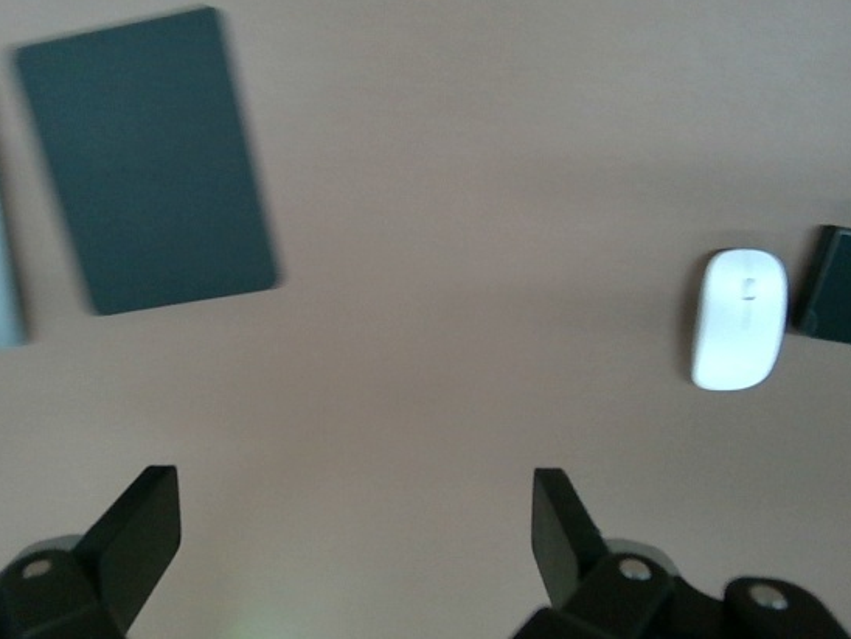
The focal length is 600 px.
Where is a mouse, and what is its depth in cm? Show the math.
Position in the image: (739, 316)
Endpoints: (732, 391), (750, 249)
Size in the image = sqrt((750 - 732)^2 + (391 - 249)^2) = 143 px
True size: about 11.2 cm
Distance = focal length * true size / size in the image = 600 * 11.2 / 143 = 47.0 cm
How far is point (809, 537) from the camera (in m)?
0.51
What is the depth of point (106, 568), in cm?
11.5
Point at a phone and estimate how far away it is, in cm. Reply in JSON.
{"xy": [844, 286], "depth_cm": 44.3}
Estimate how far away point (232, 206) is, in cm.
45.3
